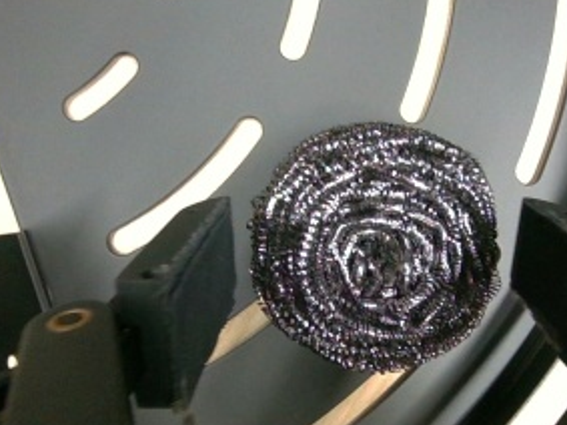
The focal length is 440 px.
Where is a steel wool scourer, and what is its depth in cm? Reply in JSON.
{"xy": [373, 259], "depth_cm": 9.7}
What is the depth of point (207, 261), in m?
0.082
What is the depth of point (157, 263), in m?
0.071
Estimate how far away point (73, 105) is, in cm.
12.8
